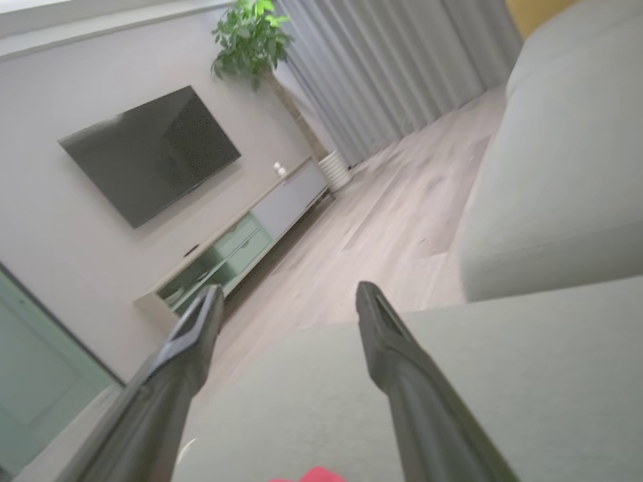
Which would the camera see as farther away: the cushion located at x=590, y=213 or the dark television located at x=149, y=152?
dark television

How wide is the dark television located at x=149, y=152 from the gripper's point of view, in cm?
71

